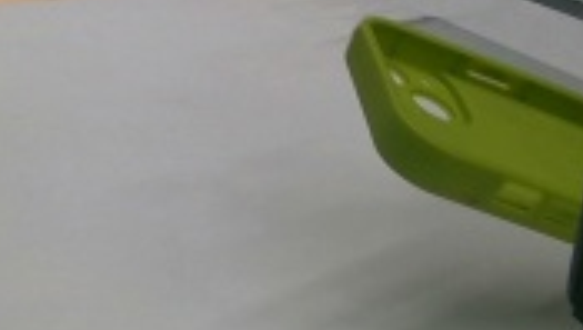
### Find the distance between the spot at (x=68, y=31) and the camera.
About 42.0 cm

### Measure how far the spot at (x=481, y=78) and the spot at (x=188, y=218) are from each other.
About 11.7 cm

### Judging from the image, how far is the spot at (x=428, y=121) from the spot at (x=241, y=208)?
About 11.3 cm

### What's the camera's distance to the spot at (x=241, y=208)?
About 29.7 cm

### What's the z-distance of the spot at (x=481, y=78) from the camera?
About 25.4 cm

